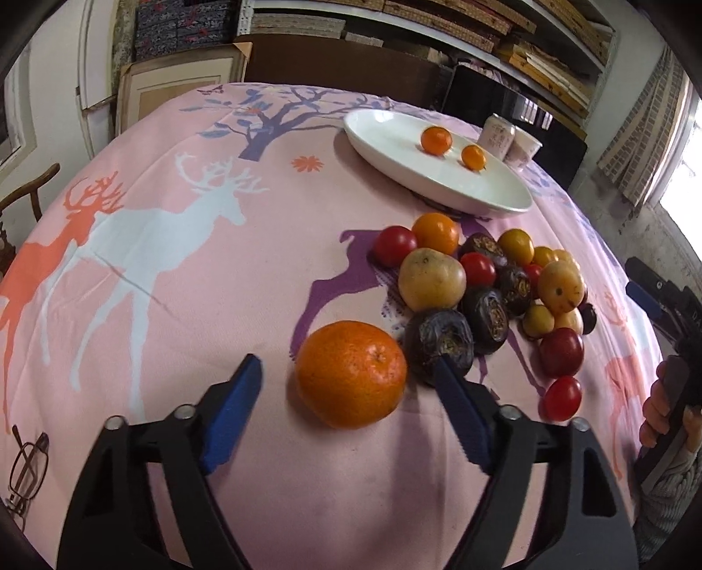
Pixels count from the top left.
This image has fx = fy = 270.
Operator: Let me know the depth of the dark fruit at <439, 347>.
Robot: around 4.9 inches
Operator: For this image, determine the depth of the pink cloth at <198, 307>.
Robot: around 5.2 inches
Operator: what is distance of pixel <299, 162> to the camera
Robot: around 9.8 inches
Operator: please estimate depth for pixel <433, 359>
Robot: around 4.9 inches
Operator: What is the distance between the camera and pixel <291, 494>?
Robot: around 3.5 inches
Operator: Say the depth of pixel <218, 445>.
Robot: around 2.5 inches
